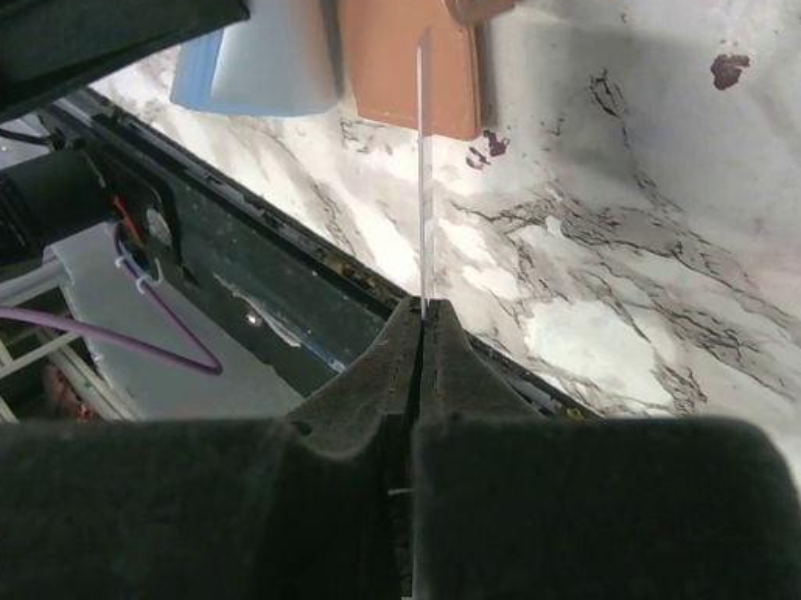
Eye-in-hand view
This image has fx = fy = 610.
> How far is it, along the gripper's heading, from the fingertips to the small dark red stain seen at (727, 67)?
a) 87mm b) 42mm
b
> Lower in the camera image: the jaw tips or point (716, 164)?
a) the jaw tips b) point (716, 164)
a
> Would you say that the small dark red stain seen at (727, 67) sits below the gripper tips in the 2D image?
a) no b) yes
a
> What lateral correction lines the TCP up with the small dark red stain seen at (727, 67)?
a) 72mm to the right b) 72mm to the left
a
